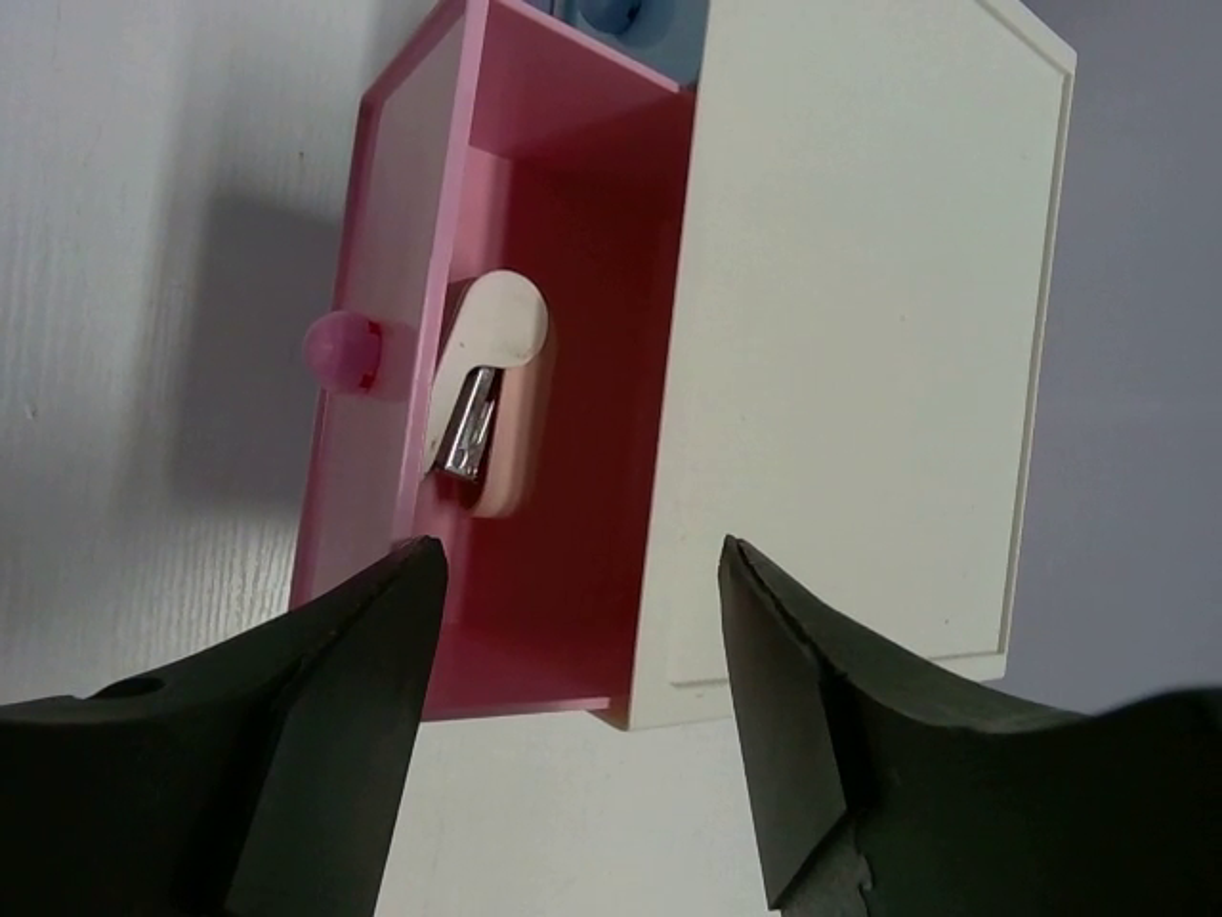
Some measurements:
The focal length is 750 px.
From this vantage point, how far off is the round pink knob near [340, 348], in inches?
That's 6.5 in.

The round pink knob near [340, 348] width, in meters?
The round pink knob near [340, 348]: about 0.017 m.

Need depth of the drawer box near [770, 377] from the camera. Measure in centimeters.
19.0 cm, roughly.

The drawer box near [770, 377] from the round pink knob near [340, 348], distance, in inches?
Just about 4.1 in.

